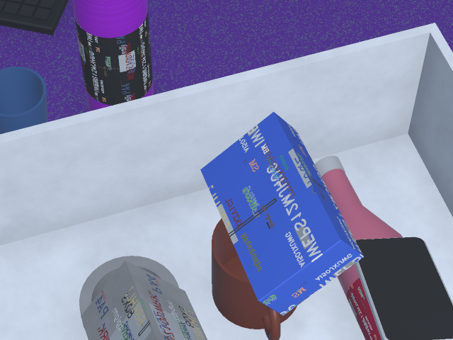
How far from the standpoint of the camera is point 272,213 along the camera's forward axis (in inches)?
41.46

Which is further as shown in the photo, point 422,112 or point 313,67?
point 422,112

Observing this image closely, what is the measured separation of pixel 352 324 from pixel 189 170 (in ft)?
0.760

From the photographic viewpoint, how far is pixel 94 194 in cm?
120.0

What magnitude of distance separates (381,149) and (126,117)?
32.0 centimetres

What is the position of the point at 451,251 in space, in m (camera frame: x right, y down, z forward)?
(0.234, 0.085, 1.216)

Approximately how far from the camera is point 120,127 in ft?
3.693

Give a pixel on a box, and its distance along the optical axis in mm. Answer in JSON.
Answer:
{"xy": [279, 214], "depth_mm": 1048}

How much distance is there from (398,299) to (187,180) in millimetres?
288

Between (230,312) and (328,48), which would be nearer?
(230,312)

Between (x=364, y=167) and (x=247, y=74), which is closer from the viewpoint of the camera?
(x=247, y=74)

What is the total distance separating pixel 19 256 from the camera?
3.966 ft

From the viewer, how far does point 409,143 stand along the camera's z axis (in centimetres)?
129.7

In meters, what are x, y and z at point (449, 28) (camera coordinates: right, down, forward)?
(0.267, -0.169, 1.400)

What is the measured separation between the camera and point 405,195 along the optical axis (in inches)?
49.47

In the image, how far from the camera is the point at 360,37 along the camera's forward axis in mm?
1390

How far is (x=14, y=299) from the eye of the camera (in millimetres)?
1180

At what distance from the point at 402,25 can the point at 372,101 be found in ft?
0.674
